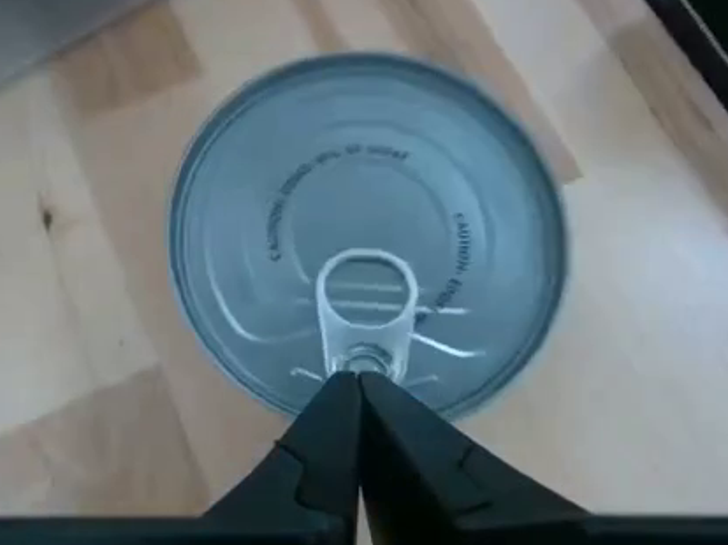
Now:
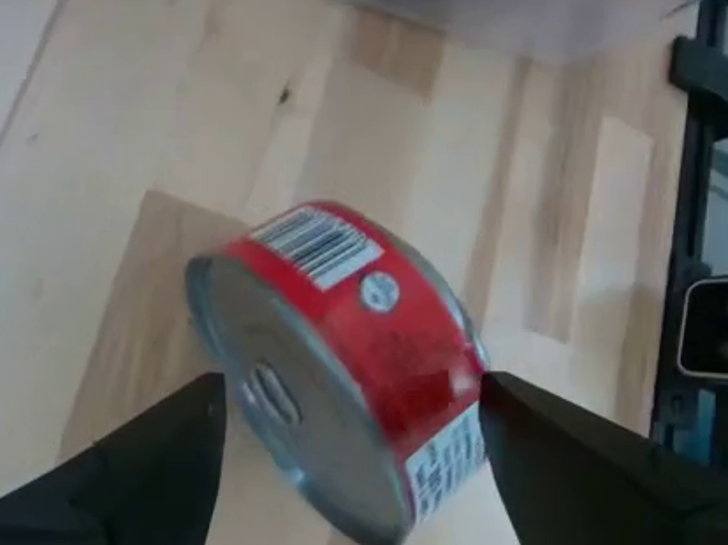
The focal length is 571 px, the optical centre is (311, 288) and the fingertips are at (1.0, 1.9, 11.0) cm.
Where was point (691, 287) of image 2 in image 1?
out of view
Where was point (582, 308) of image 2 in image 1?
[569, 120]
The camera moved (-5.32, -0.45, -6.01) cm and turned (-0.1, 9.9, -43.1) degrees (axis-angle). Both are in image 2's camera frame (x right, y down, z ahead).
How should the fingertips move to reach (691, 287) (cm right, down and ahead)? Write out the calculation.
Match in image 1: out of view, so can't triangulate
Depth ≈ 25.4 cm
Right of the camera ≈ 17.1 cm
Down from the camera ≈ 0.0 cm
Offset = (right, down, depth) - fingertips = (17.1, 0.0, 25.4) - (1.0, 1.9, 11.0) = (16.1, -1.9, 14.4) cm
Between the fingers? no
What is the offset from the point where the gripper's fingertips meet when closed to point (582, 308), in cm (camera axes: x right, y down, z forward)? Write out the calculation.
Match in image 1: (569, 120)
Lens distortion: small
Corrected for the turn = (569, 120) rotated by (0.1, -9.9, 43.1) degrees = (507, 303)
Parallax in x = 507 - 582 = -75 px
Pixels from centre = 507 - 311 = 196 px
Depth = (focal length * move right - pixels from centre * move ahead) / parallax = (571 * (-5.32) - 196 * (-6.01)) / (-75) = (-3037.72 - (-1177.96)) / (-75) = -1859.76 / (-75) = 24.8 cm
Right of the camera = (x - centre x) * depth / focal length = (582 - 311) * 24.8 / 571 = 11.8 cm
Down from the camera = (y - centre y) * depth / focal length = (308 - 288) * 24.8 / 571 = 0.9 cm
Offset = (right, down, depth) - fingertips = (11.8, 0.9, 24.8) - (1.0, 1.9, 11.0) = (10.8, -1.0, 13.8) cm
Between the fingers? no
